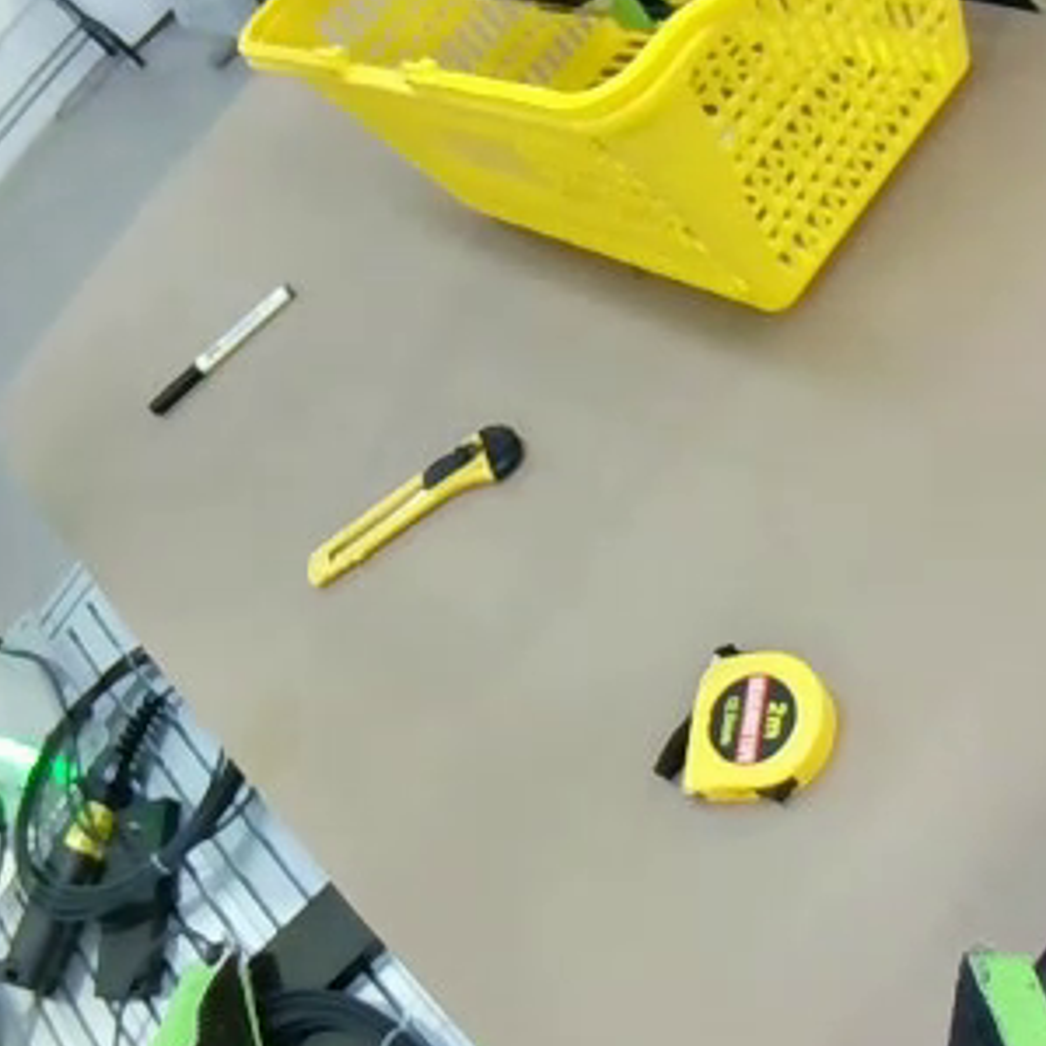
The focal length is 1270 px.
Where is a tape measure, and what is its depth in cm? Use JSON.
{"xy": [753, 736], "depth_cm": 49.9}
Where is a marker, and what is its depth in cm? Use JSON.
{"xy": [218, 351], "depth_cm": 87.6}
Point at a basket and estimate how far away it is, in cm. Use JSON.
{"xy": [708, 148], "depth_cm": 50.6}
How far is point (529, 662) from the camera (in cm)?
60.6
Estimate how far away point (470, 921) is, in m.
0.556
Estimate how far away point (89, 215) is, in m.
3.487
